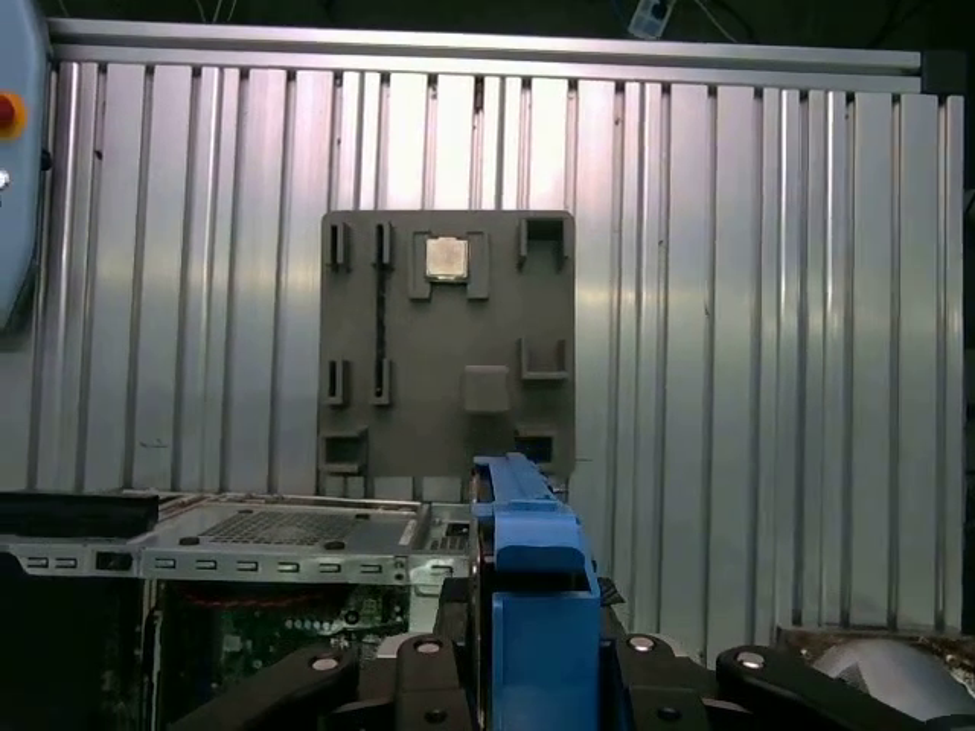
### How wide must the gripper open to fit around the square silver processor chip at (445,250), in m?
0.034 m.

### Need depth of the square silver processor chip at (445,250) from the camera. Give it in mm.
484 mm.

